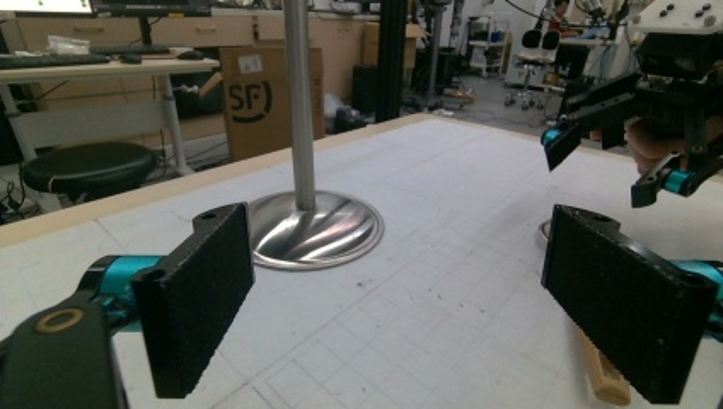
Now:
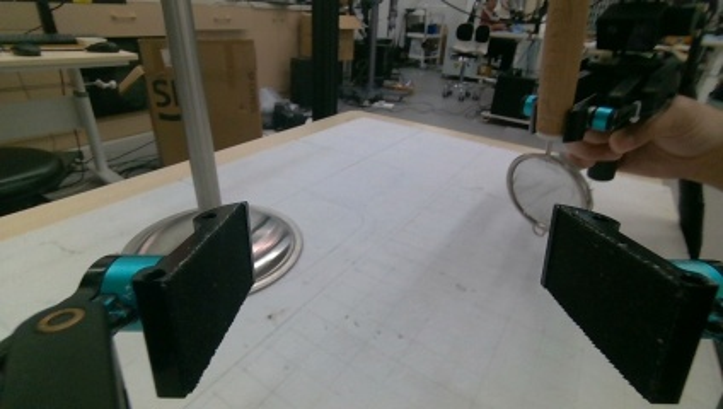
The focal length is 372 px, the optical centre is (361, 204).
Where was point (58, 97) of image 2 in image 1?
[150, 101]
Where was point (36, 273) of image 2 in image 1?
[162, 235]
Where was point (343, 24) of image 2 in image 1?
[408, 33]
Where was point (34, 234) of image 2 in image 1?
[156, 205]
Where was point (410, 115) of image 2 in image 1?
[473, 121]
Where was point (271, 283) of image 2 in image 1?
[358, 257]
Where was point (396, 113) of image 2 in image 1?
[460, 118]
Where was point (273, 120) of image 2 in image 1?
[335, 124]
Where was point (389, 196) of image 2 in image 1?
[463, 190]
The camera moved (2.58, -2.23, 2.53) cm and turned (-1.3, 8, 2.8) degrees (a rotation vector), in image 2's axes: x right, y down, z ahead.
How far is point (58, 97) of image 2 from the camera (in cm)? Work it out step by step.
Same point in image 1: (150, 101)
Lens distortion: small
Corrected for the turn = (150, 101) rotated by (1.3, -8, -2.8) degrees = (67, 94)
Disparity in x = 67 - 58 = 9 px, too small to triangulate
Estimated depth ~ 157.4 cm
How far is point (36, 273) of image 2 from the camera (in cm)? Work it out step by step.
Same point in image 1: (162, 235)
Lens distortion: small
Corrected for the turn = (162, 235) rotated by (1.3, -8, -2.8) degrees = (92, 241)
Disparity in x = 92 - 36 = 56 px
Pixels from centre = 92 - 361 = -269 px
Depth = (focal length * move right - pixels from centre * move ahead) / disparity = (372 * 2.58 - (-269) * 2.53) / 56 = (959.76 - (-680.57)) / 56 = 1640.33 / 56 = 29.3 cm
